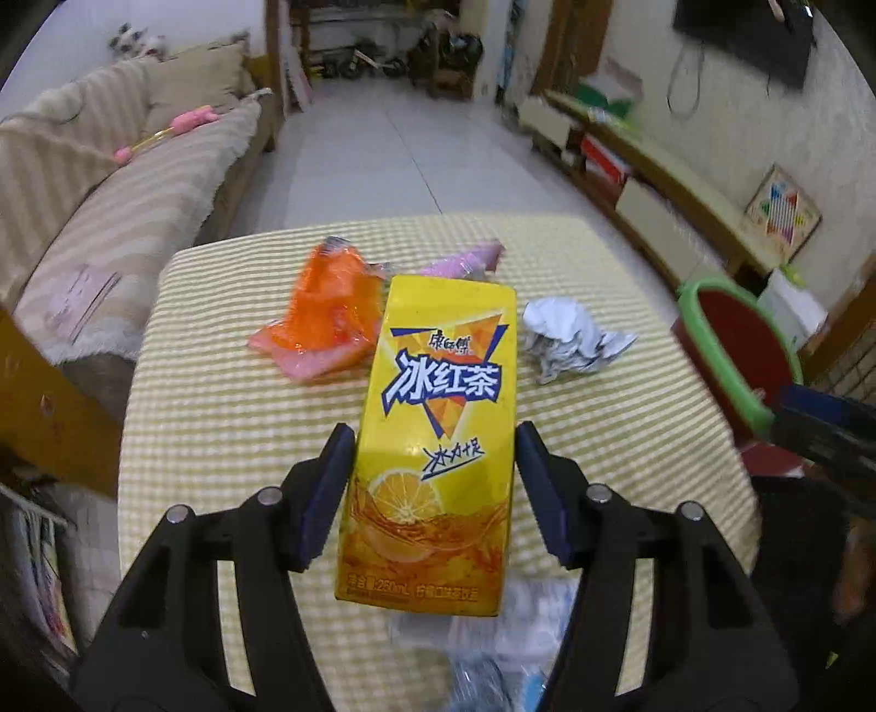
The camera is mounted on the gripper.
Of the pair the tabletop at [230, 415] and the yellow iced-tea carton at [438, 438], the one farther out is the tabletop.
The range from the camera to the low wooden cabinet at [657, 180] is 97.2 cm.
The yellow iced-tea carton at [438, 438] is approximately 5.3 cm in width.
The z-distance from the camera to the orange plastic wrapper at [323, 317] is 22.1 cm.
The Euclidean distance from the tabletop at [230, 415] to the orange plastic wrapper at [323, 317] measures 9.8 cm.
